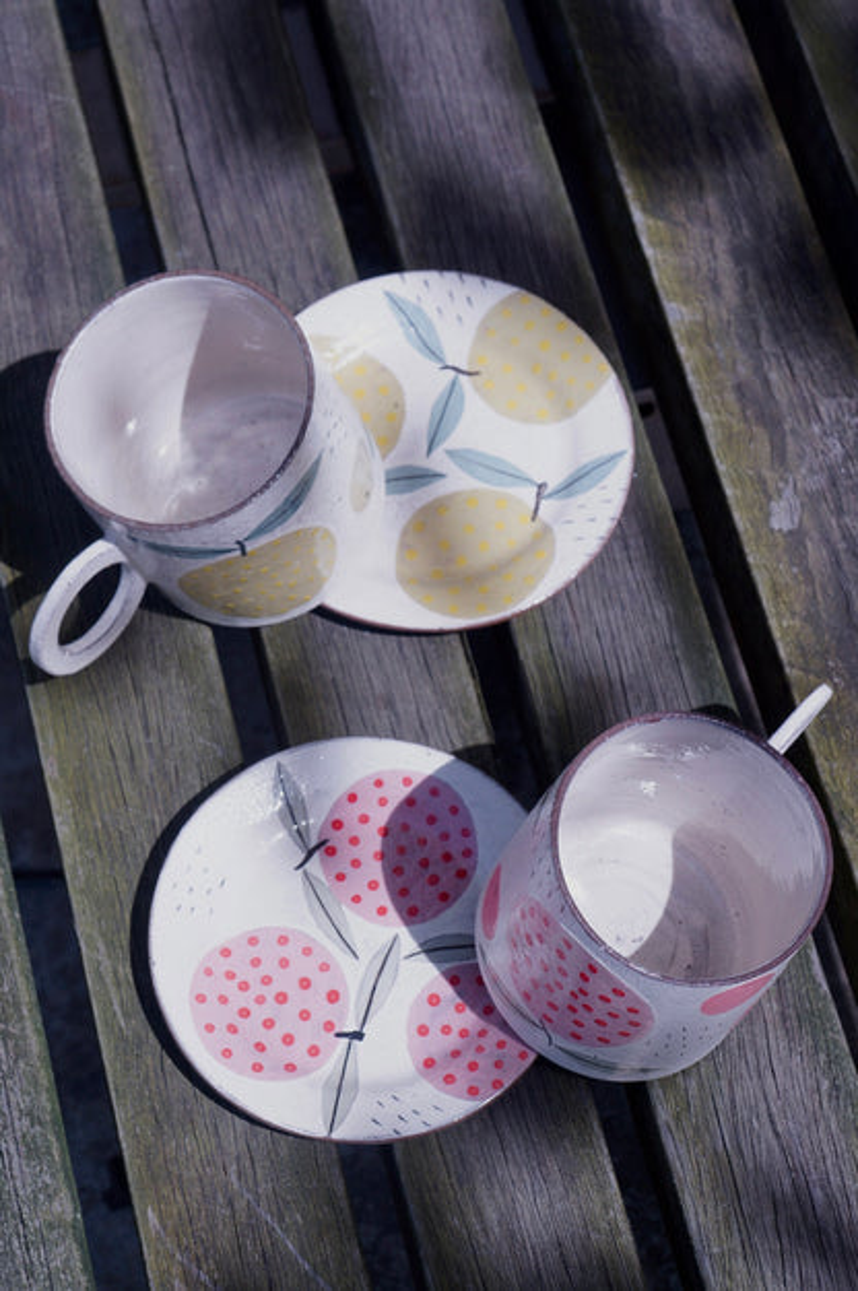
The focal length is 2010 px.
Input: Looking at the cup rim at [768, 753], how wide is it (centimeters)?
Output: Something like 8 centimetres.
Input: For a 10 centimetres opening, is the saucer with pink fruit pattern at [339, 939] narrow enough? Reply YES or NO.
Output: NO
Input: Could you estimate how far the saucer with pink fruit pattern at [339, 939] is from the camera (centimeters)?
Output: Roughly 64 centimetres from the viewpoint.
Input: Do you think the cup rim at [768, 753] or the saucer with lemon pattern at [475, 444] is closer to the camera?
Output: The cup rim sits closer.
